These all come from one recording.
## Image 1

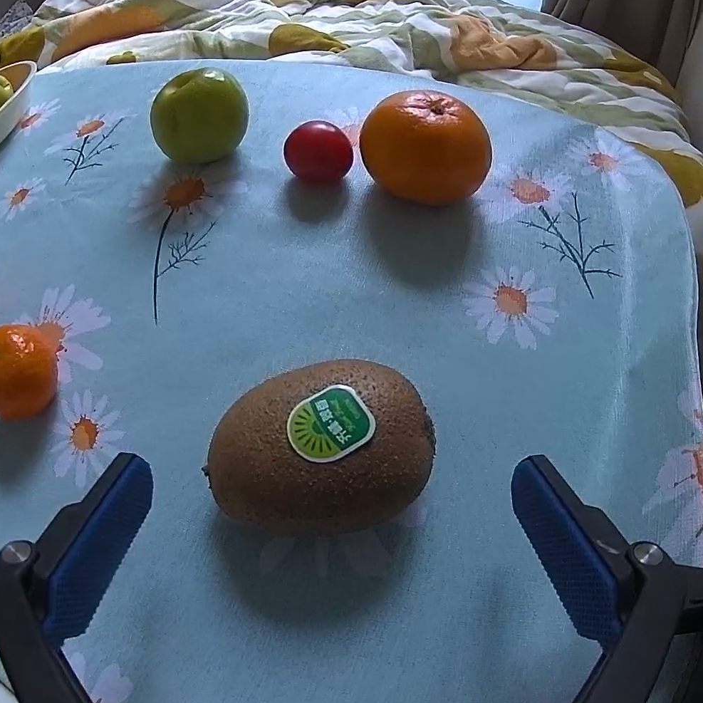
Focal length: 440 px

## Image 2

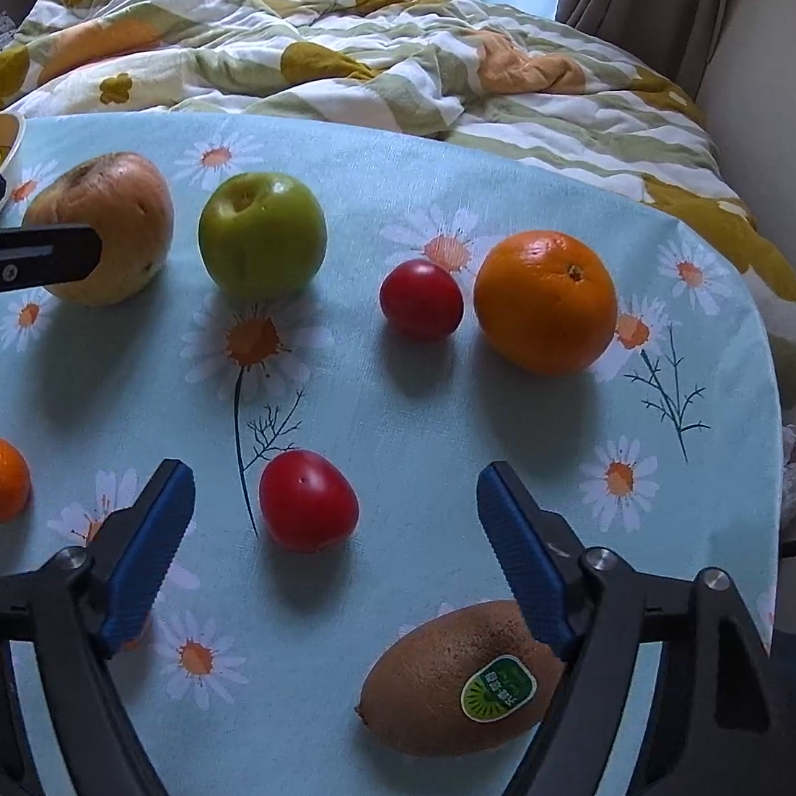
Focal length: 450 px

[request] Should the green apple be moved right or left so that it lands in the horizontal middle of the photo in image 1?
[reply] Right.
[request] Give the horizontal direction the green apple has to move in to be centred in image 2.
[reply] Right.
